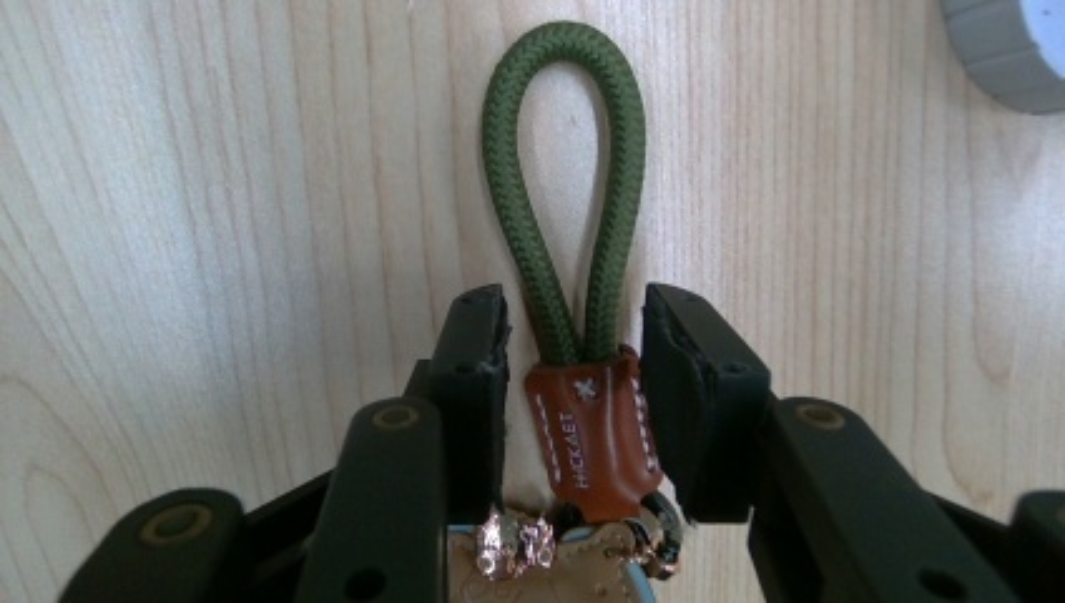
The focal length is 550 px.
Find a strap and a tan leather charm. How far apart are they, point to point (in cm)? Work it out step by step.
Strap: at (571, 43), depth ~ 10.3 cm
Tan leather charm: at (586, 400), depth ~ 10.8 cm
Difference across the image ~ 6.8 cm
Depth difference = 10.8 - 10.3 = 0.5 cm
Distance = sqrt(difference across the image**2 + depth difference**2) = sqrt(6.8**2 + 0.5**2) = 6.8 cm
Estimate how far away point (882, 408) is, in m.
0.132
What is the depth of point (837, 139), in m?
0.114
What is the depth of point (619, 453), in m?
0.115
